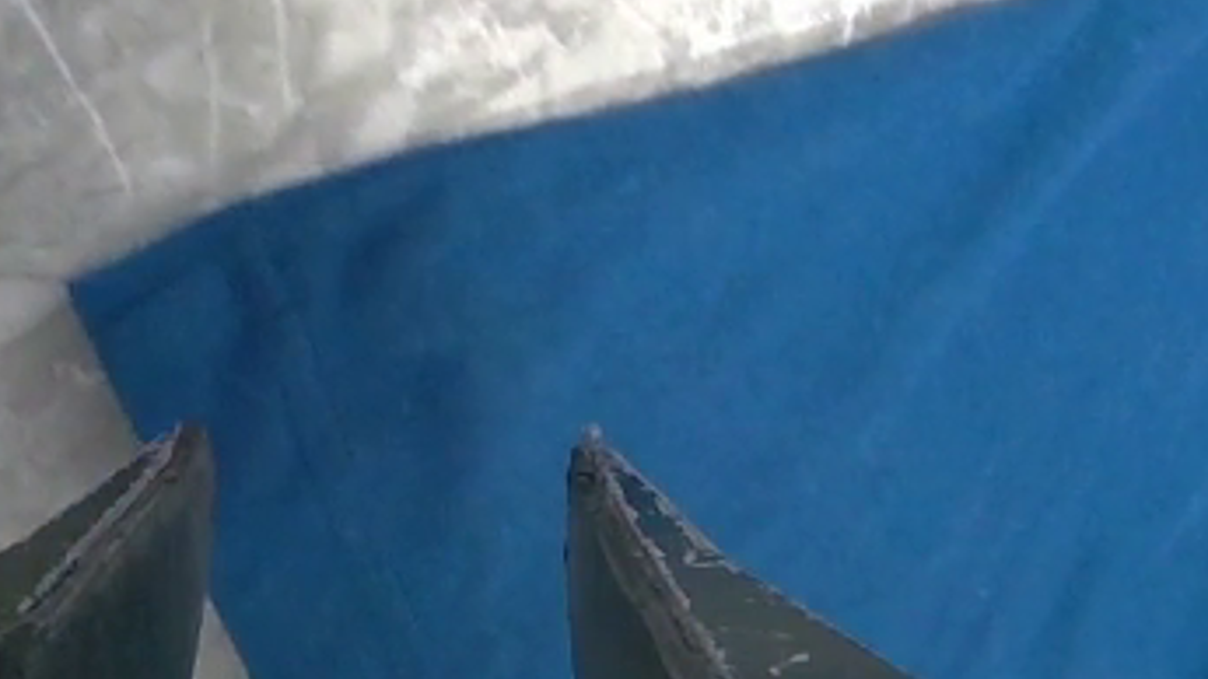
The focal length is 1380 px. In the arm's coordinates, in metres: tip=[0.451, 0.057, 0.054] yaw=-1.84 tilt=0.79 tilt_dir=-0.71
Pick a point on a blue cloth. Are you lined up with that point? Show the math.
Blue cloth: pixel (1094, 334)
Where the gripper would land if lowered vertically: (284, 393)
Error right in the image: about 0.149 m
Error up in the image: about -0.002 m
Image right, in the arm's axes = (cos(yaw), sin(yaw)) = (cos(-1.84), sin(-1.84)) = (-0.266, -0.964)
Image up, in the arm's axes = (-sin(yaw), cos(yaw)) = (0.964, -0.266)
Move = error right * image right + error up * image up = 0.149 * (-0.266, -0.964) + (-0.002) * (0.964, -0.266) = (-0.042, -0.143) m
Goal = tip + move = (0.451, 0.057) + (-0.042, -0.143) = (0.409, -0.086) m
Distance to move = sqrt((-0.042)^2 + (-0.143)^2) = 0.149 m
Lined up (within 0.02 m)? 0.149 >= 0.02, so no
